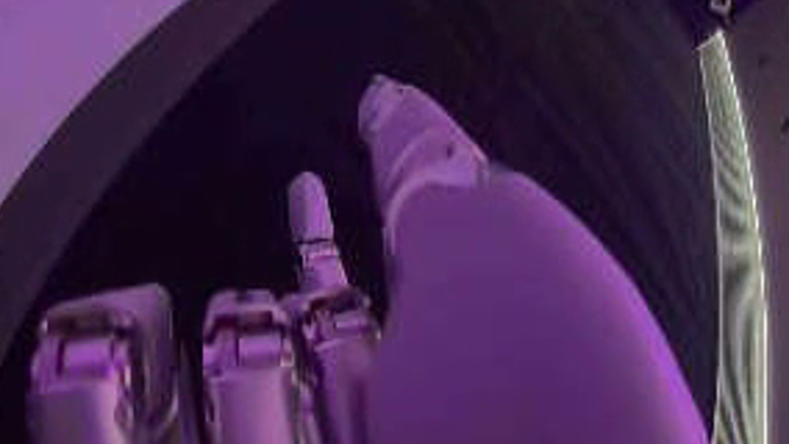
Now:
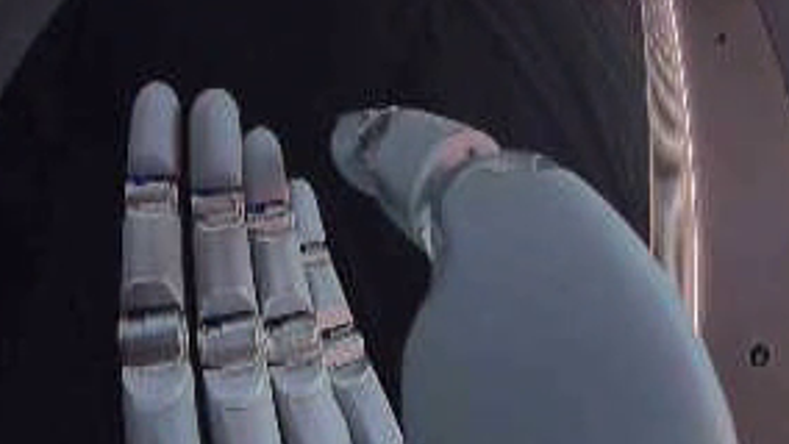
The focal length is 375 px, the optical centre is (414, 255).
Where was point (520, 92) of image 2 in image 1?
[584, 194]
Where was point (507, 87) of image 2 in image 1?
[570, 189]
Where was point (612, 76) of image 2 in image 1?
[677, 172]
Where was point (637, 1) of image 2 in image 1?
[701, 93]
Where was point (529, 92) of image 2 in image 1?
[592, 194]
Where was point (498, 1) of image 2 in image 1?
[562, 103]
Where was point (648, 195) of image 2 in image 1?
[717, 296]
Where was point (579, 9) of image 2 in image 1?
[642, 106]
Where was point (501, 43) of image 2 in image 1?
[565, 145]
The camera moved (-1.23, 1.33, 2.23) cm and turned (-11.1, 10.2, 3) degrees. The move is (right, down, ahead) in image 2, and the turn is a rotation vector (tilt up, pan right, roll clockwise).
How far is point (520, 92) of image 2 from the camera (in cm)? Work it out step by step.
Same point in image 1: (584, 194)
Lens distortion: too large to triangulate
Depth by eye ≈ 104.7 cm
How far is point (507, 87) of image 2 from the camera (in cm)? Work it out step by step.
Same point in image 1: (570, 189)
Lens distortion: too large to triangulate
Depth by eye ≈ 100.9 cm
